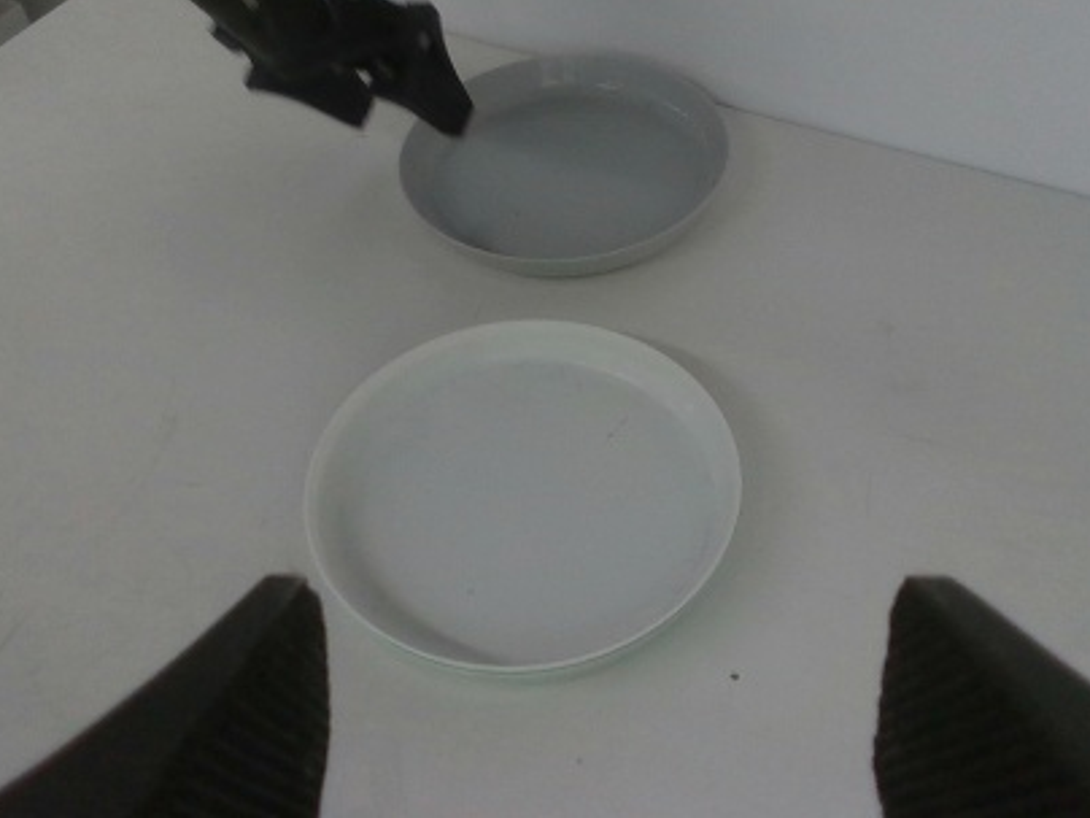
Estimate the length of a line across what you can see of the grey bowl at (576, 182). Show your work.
Actual span: about 18.4 cm
Opposite edges: (402, 182), (727, 150)
Span in the image = sqrt((727 - 402)^2 + (182 - 150)^2) = 327 px
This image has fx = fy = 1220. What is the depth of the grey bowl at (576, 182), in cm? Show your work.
Distance from the camera = focal length * actual span / span in the image = 1220 * 18.4 / 327 = 68.6 cm
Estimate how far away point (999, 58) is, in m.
0.628
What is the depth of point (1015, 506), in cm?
51.7
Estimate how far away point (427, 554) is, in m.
0.517
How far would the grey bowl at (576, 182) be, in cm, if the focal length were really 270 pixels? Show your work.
Distance from the camera = focal length * actual span / span in the image = 270 * 18.4 / 327 = 15.2 cm
